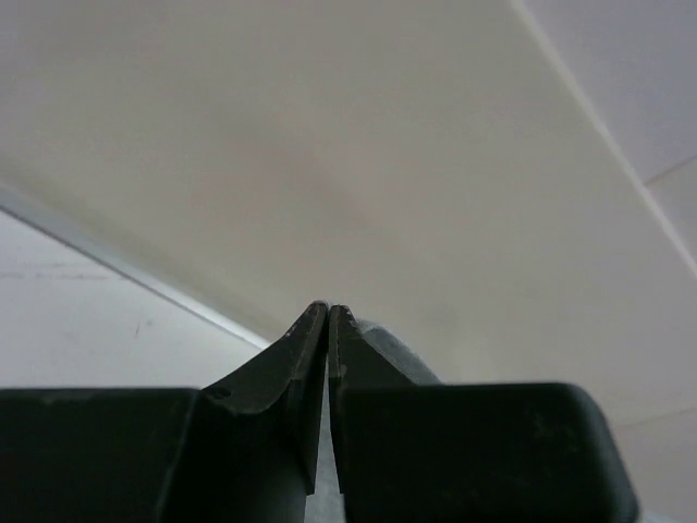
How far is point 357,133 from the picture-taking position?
0.436 meters

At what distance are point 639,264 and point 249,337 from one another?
561mm

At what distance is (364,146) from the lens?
0.446m

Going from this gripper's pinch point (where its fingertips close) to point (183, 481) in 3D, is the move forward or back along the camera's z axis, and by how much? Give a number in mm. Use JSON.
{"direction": "back", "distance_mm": 117}

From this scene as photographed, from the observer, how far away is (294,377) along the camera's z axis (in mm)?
84

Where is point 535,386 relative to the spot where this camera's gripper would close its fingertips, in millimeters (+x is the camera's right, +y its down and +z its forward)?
(21, -7, -115)

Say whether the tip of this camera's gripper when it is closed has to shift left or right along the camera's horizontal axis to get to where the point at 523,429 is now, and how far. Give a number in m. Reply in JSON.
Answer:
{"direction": "right", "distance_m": 0.018}

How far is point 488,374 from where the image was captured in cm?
73.3

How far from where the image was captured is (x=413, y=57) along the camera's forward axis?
0.383 m

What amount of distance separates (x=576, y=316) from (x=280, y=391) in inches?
25.33

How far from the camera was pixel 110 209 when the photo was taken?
0.532 meters

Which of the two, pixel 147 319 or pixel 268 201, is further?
pixel 147 319

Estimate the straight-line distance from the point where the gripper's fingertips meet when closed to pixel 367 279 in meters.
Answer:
0.439

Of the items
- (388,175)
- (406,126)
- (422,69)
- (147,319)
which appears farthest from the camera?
(147,319)

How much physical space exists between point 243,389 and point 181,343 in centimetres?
57.1

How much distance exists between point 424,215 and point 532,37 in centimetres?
20.5

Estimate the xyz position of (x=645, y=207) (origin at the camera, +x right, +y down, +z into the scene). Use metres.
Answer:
(0.349, -0.069, 0.480)

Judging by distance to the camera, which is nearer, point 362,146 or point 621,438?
point 362,146

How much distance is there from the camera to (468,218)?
501 millimetres

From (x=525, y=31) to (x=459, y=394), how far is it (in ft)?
1.399

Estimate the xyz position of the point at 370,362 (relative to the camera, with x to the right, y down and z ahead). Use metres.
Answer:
(0.007, 0.020, 0.092)

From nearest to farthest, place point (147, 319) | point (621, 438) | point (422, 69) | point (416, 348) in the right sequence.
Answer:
point (422, 69)
point (147, 319)
point (416, 348)
point (621, 438)

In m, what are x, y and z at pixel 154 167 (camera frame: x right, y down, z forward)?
(-0.213, -0.115, 0.483)

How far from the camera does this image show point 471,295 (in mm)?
594

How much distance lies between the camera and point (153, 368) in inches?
21.79

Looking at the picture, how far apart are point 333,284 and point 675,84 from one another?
0.429m
